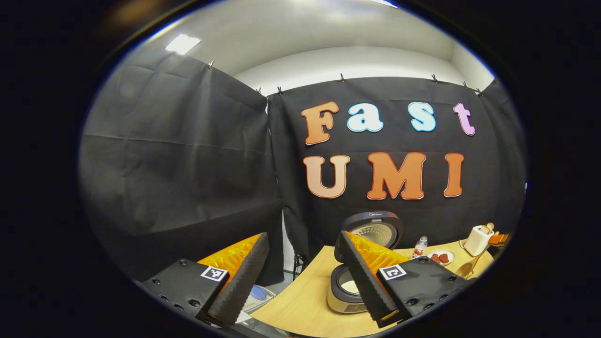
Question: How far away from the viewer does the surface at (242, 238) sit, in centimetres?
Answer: Around 71.8 centimetres.

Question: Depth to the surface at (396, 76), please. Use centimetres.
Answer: 75.2 centimetres or so.

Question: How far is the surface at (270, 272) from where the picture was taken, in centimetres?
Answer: The surface at (270, 272) sits about 101.0 centimetres away.

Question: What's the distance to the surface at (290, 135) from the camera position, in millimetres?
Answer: Depth: 1123 millimetres.

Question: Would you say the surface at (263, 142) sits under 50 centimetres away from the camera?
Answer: no

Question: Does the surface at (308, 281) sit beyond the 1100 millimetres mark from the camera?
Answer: no

